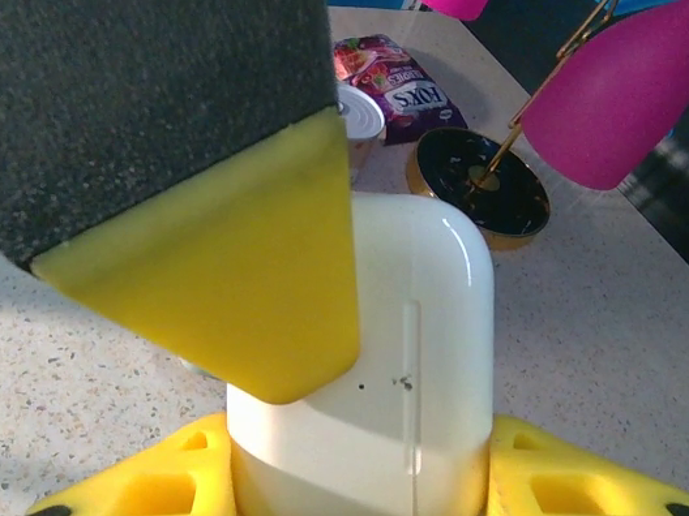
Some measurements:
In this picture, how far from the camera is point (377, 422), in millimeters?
The depth is 74 mm.
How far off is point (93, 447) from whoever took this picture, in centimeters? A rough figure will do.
Around 28 cm.
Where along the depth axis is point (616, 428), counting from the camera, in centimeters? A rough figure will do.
Looks like 41 cm.
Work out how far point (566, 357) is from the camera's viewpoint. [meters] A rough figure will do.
It's 0.43 m away.
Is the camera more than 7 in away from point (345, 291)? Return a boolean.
False
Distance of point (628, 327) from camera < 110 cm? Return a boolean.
True
